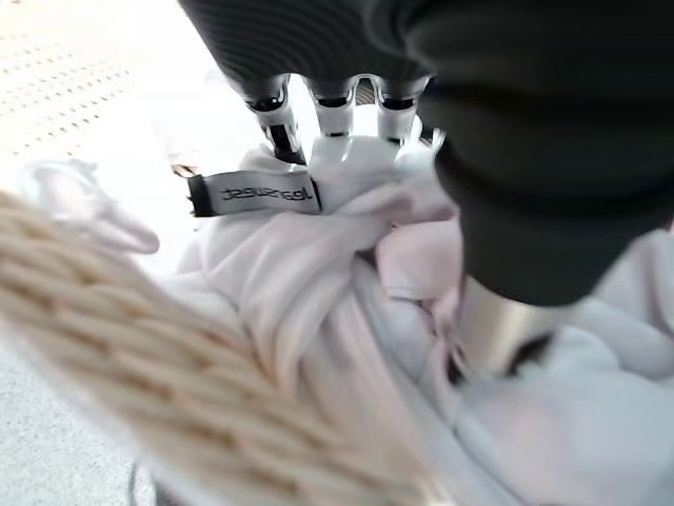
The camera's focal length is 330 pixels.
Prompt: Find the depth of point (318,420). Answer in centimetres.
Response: 11.7

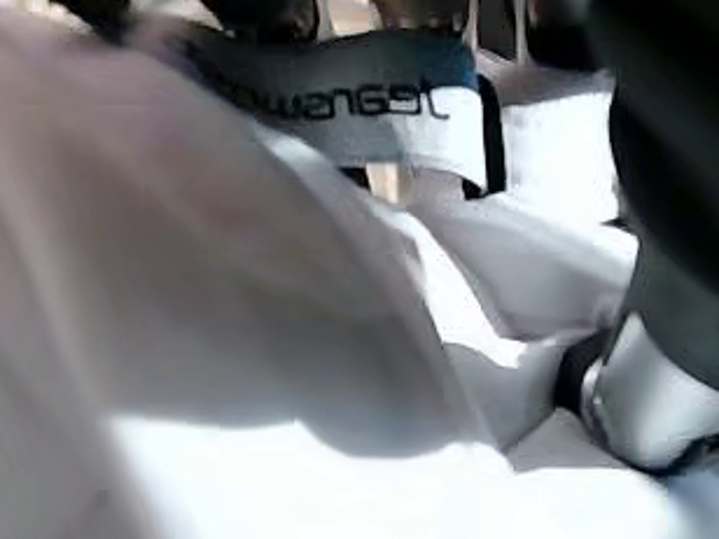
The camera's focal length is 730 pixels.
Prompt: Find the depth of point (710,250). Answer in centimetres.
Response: 6.8

